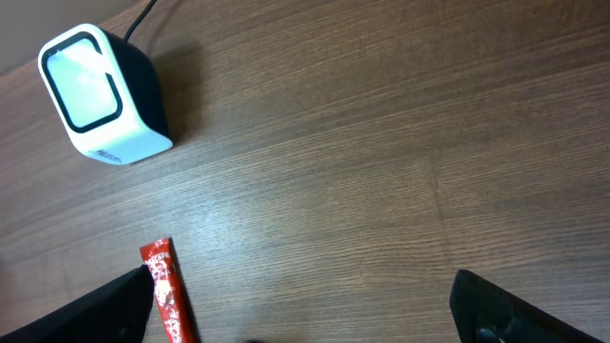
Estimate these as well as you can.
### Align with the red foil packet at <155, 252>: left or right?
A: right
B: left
B

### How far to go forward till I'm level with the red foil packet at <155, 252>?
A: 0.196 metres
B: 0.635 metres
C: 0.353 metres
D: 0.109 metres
A

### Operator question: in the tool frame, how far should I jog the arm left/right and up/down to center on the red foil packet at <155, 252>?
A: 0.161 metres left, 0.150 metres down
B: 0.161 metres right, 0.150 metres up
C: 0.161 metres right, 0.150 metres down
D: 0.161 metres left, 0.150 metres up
A

